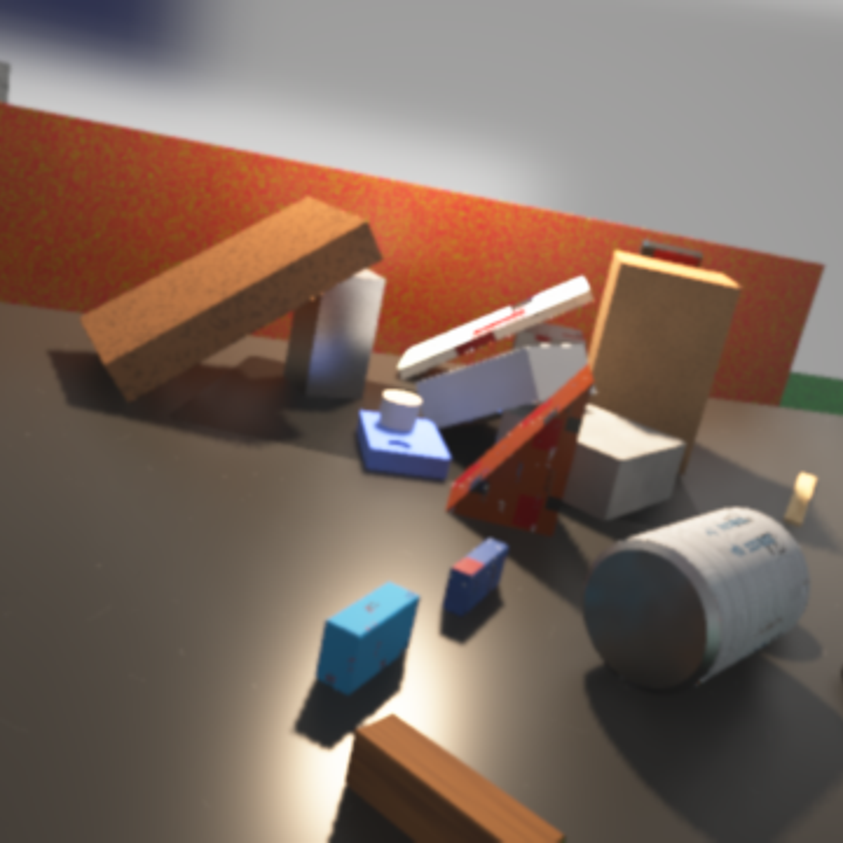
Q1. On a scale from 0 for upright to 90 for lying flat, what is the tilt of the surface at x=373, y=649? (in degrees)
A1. 0

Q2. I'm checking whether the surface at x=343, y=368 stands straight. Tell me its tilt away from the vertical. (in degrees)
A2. 0

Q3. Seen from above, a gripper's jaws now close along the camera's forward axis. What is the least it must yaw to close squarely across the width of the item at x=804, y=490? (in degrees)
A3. 63

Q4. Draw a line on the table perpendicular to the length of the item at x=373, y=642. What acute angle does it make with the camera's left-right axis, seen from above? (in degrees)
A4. 26

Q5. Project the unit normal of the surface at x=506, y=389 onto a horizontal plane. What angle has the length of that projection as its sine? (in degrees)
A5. 90

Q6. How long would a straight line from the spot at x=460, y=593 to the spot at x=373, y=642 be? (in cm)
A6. 8.7

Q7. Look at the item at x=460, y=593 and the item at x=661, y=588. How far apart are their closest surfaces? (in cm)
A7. 5.3

